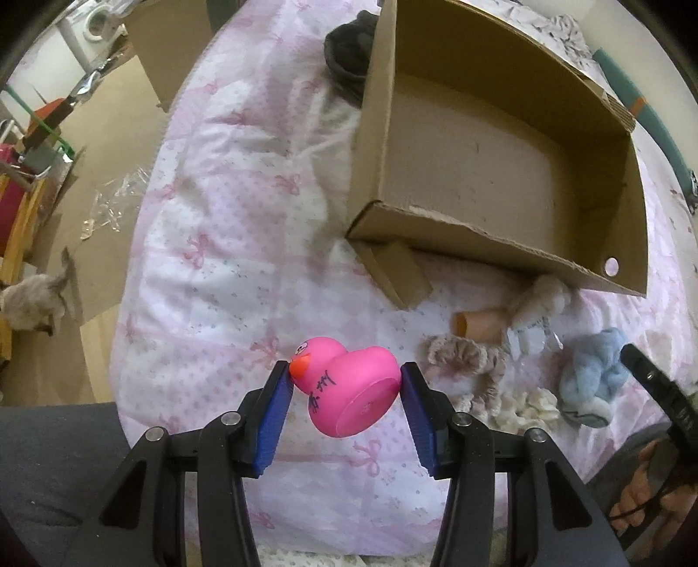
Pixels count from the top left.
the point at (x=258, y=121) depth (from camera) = 0.19m
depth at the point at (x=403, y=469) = 0.14m
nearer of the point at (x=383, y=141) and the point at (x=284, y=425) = the point at (x=383, y=141)
